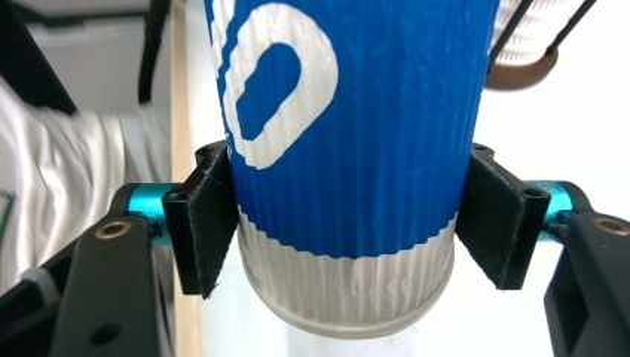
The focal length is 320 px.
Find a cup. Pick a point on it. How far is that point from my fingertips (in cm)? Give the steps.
Where the fingertips would meet: at (340, 196), depth ≈ 11.2 cm
Cup: at (351, 78), depth ≈ 5.7 cm
Ahead = object depth − fingertip depth = 5.7 − 11.2 = -5.5 cm
Right of the fingertips ≈ -0.2 cm
Down from the fingertips ≈ -2.4 cm
Straight-line distance = √(ahead² + right² + down²) = √((-5.5)² + (-0.2)² + (-2.4)²) = 6.0 cm
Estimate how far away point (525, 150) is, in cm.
23.1
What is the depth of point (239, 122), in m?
0.071
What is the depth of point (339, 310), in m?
0.082
